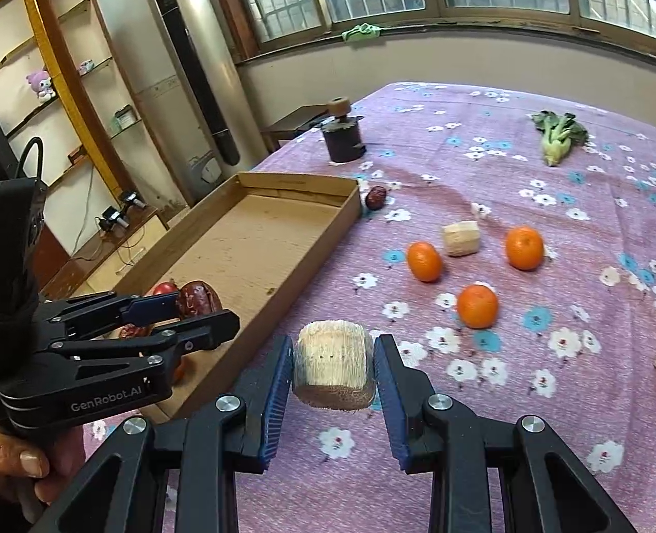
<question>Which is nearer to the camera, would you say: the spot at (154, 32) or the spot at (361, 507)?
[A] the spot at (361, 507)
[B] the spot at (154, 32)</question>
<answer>A</answer>
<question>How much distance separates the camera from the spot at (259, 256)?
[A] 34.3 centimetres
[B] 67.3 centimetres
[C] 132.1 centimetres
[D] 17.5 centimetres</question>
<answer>A</answer>
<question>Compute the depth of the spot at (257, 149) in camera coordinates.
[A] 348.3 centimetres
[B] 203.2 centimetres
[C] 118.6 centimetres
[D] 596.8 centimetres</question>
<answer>B</answer>
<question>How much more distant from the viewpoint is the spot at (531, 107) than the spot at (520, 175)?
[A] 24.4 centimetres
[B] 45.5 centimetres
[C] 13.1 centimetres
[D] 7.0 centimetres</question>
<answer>C</answer>
